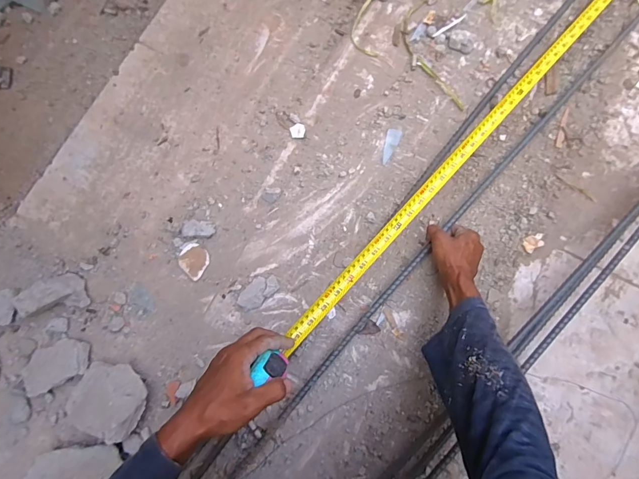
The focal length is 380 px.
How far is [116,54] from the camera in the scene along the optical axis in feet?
2.466

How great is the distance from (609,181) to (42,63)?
1101 mm

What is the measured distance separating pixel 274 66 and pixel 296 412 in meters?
0.625

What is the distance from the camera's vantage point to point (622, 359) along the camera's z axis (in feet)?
1.995

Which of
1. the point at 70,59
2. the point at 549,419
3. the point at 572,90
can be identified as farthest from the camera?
the point at 70,59

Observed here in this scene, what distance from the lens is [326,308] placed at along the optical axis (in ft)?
1.582

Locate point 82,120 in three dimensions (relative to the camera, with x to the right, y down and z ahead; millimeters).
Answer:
(-453, -226, 721)

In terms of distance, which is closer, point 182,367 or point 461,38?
point 182,367

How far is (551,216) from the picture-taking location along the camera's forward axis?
0.647 m

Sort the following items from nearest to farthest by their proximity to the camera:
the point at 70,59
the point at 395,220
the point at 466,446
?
the point at 466,446 < the point at 395,220 < the point at 70,59

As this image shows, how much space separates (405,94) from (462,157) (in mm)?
222

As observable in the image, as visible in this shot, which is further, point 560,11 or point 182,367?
point 560,11

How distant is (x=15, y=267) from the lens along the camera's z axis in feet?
2.203

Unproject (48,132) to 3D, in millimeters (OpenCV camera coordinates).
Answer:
(-513, -203, 716)

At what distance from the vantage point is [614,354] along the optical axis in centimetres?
61.1

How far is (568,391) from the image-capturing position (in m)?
0.600

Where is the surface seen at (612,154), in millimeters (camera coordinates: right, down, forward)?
(533, -153, 676)

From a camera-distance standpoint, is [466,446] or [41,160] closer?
[466,446]

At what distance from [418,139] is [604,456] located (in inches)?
23.35

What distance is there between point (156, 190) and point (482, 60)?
0.663 m

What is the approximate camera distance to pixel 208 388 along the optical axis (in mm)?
377

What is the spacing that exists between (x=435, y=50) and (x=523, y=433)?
26.02 inches

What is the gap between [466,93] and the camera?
0.706 m
